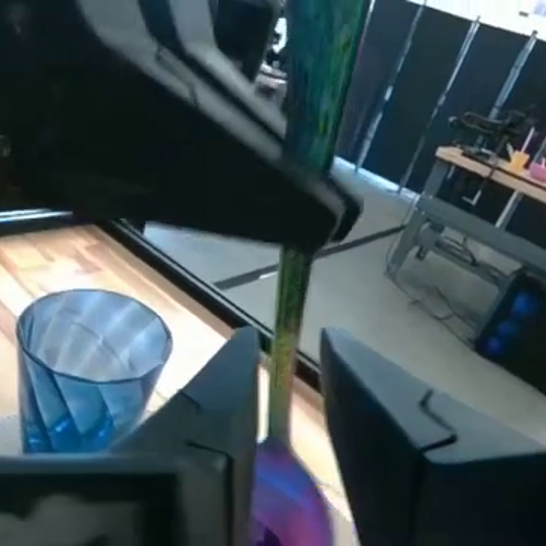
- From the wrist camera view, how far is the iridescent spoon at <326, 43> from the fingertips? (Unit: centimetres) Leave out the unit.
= 6.2
